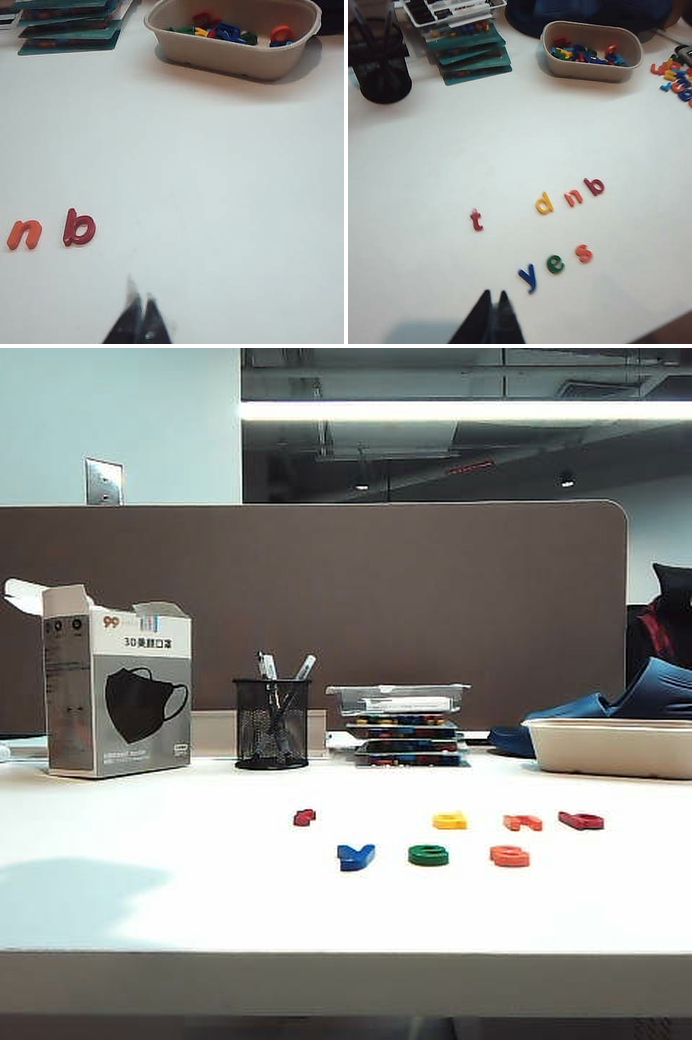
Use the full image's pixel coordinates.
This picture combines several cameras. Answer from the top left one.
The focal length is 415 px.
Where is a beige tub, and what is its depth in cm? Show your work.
Position in the image: (235, 50)
Opposite edges: (144, 23), (308, 41)
Apparent size = sqrt((308 - 144)**2 + (41 - 23)**2) = 165 px
Physical size ~ 17.7 cm
Depth = focal length * physical size / apparent size = 415 * 17.7 / 165 = 44.5 cm
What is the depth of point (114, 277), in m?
0.294
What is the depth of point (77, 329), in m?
0.270
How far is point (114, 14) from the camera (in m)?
0.563
